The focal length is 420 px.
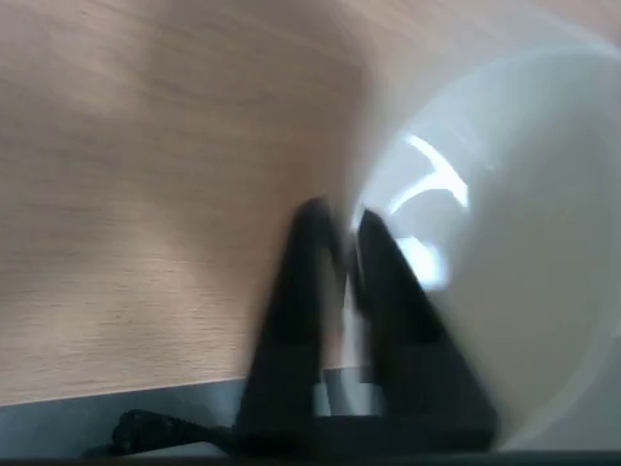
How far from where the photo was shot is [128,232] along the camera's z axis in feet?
0.433

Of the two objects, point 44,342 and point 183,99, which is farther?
point 183,99

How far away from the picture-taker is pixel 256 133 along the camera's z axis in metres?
0.168

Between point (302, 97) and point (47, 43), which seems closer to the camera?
point (47, 43)

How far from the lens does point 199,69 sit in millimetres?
159

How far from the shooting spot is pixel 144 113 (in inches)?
5.61

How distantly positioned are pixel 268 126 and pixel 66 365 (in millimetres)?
111

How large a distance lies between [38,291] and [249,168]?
81mm

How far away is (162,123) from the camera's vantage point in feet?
0.477

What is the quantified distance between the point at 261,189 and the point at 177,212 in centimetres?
3.5

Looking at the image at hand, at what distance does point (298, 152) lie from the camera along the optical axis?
179 millimetres

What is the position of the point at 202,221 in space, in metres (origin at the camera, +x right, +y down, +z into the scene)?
(-0.038, -0.004, 0.147)

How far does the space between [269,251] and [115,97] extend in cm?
7.5

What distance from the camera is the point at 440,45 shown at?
10.16 inches

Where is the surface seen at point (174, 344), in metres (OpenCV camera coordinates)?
(-0.044, 0.036, 0.133)

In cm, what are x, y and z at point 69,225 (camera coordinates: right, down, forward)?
(-7.1, -0.2, 12.2)

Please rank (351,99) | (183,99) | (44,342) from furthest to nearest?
(351,99) → (183,99) → (44,342)

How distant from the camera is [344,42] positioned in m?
0.210

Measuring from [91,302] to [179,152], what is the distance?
5.8cm

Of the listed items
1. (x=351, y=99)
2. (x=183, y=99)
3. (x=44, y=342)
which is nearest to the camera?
(x=44, y=342)

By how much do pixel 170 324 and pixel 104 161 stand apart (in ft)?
0.182

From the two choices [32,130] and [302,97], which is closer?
[32,130]

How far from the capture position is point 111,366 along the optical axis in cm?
12.2
